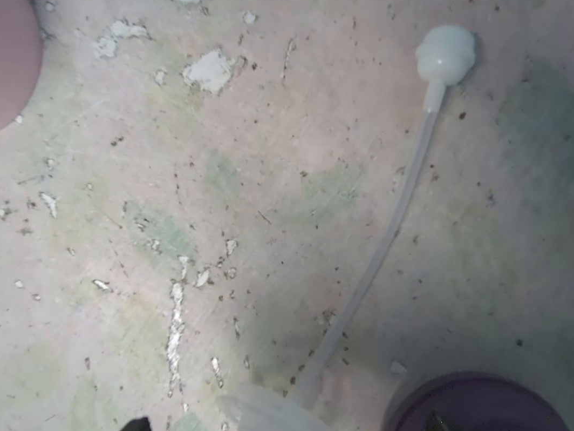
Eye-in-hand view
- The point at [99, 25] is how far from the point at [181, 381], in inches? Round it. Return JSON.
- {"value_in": 5}
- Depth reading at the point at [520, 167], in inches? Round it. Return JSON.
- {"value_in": 5}
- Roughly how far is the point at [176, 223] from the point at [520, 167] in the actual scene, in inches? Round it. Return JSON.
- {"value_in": 5}
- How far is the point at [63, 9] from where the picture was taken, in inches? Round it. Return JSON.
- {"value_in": 6}
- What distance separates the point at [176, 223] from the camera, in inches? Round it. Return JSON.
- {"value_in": 6}
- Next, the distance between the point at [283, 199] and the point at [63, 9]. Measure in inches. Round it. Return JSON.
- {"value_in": 4}
